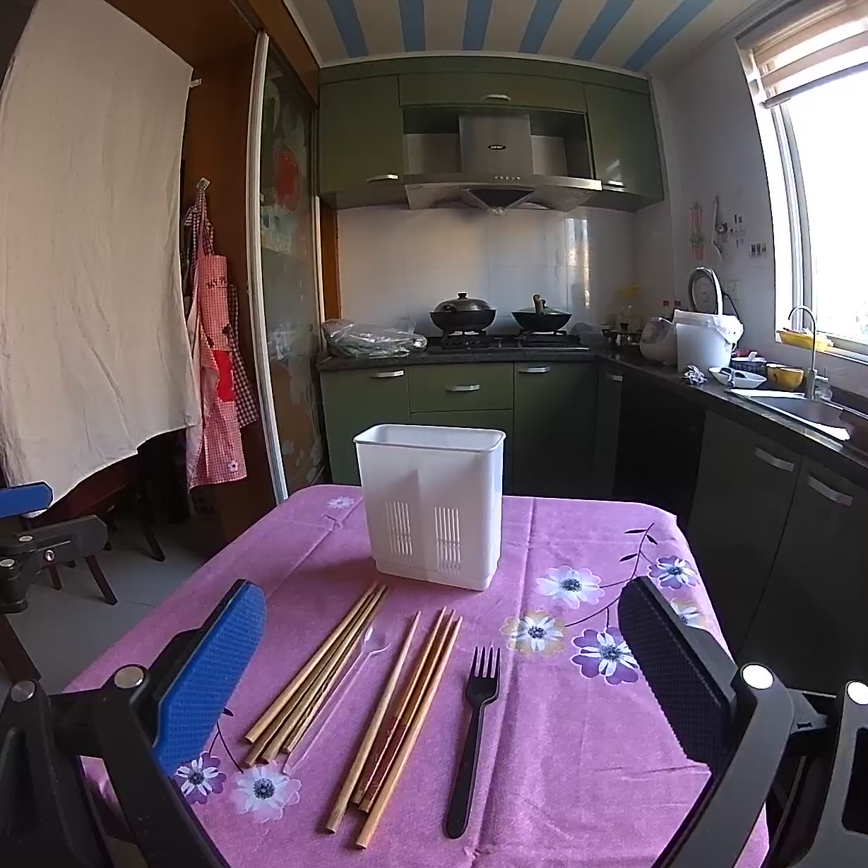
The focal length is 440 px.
Of the white bucket at pixel (x=430, y=482) and the purple flowered cloth at pixel (x=587, y=782), the one with the larger depth is the white bucket.
The white bucket at pixel (x=430, y=482) measures 14 cm across.
